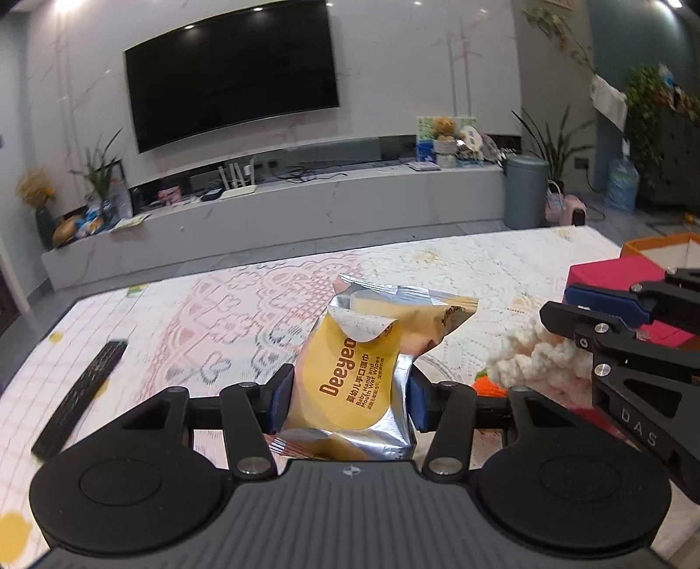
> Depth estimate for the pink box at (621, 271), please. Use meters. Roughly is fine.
0.2
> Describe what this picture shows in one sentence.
A black gripper holds a shiny gold and silver packet of wet wipes over a table with a patterned white cover, in a living room with plants and a long low bench along the far wall.
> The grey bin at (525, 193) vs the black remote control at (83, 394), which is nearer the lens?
black remote control
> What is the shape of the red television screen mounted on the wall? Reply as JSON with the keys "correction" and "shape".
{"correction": "The television screen is black, not red.", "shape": "rectangular"}
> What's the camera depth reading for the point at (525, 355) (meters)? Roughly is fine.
0.2
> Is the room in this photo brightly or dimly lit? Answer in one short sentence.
The room is brightly lit.
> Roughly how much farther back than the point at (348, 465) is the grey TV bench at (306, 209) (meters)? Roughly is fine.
1.5
